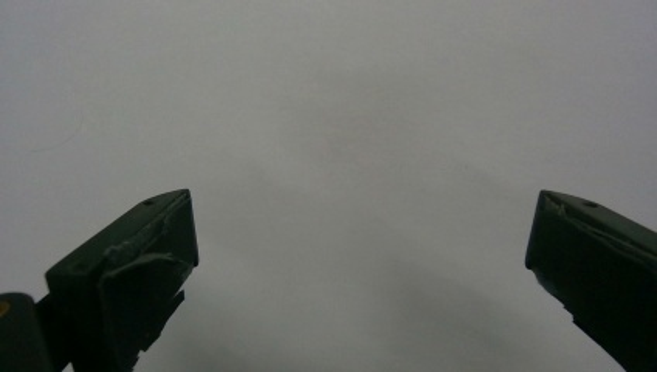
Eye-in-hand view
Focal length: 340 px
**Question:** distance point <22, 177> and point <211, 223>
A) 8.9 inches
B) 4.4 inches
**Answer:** B)

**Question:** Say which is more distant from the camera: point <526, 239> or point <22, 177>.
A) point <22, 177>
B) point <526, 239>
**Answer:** A)

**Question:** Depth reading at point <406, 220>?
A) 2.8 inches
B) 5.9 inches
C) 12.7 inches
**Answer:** B)

